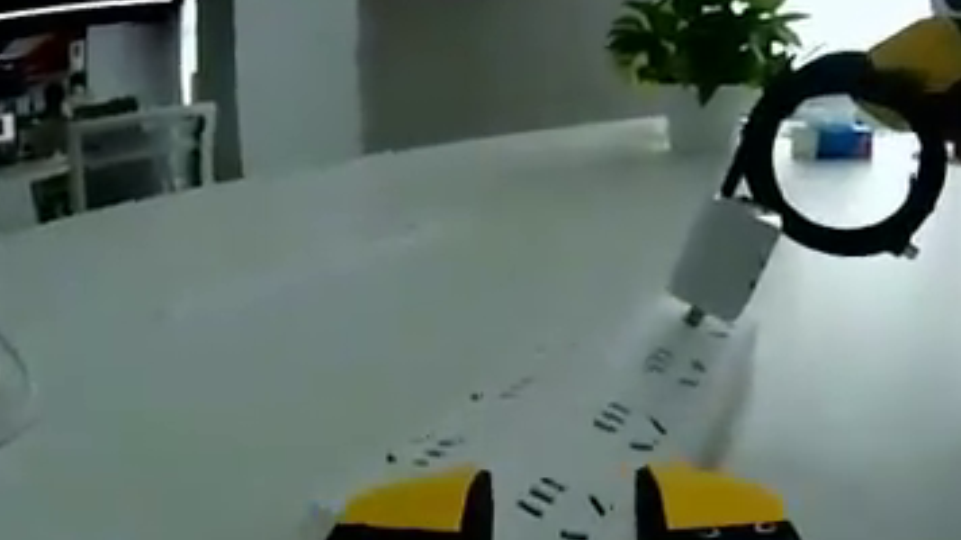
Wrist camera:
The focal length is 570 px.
How long is the white charger at (722,252) at its longest point in m? Digits only.
Answer: 0.053
Which one is more in the foreground, the white tabletop at (201,338) or the power strip at (579,460)?
Answer: power strip
Along the viewing direction, how far away is the white charger at (722,252) in m? Digits only.
Answer: 0.234
